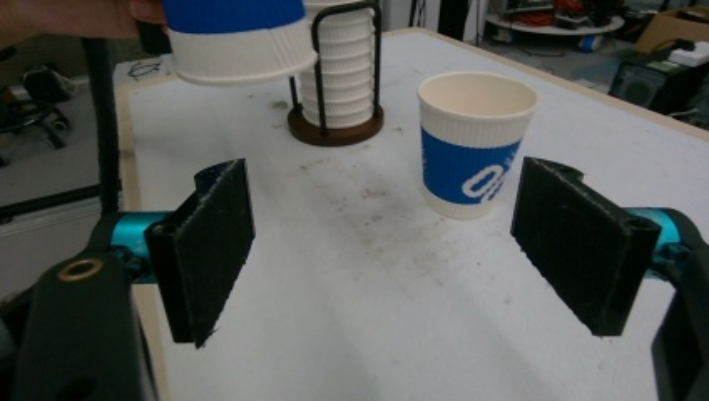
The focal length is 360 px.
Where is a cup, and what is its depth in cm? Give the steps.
Location: (479, 104)
Edge pixels: (478, 72), (478, 216)
Size in the image = 216 − 72 = 144 px
Physical size ≈ 11.0 cm
Distance = focal length × physical size / size in the image = 360 × 11.0 / 144 = 27.5 cm
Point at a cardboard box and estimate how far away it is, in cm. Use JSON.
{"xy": [668, 29], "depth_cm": 216.3}
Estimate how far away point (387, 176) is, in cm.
33.1
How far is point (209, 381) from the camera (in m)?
0.19
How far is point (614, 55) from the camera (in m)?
2.67
